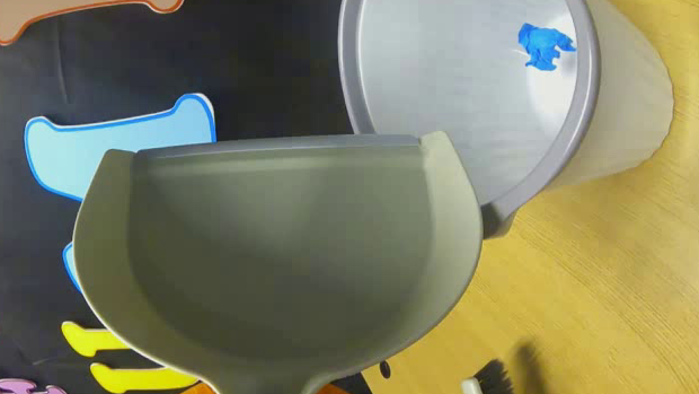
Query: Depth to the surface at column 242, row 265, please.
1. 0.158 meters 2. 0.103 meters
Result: 1.
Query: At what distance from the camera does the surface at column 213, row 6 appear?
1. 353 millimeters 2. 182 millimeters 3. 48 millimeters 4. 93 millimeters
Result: 1.
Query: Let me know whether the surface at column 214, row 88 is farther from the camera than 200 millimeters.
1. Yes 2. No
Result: 1.
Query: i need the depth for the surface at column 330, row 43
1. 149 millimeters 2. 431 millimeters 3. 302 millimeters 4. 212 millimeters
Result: 2.
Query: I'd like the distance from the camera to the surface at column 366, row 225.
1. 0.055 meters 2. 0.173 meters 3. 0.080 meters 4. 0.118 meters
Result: 2.
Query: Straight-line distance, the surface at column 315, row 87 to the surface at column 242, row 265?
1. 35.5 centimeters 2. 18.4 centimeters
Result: 1.
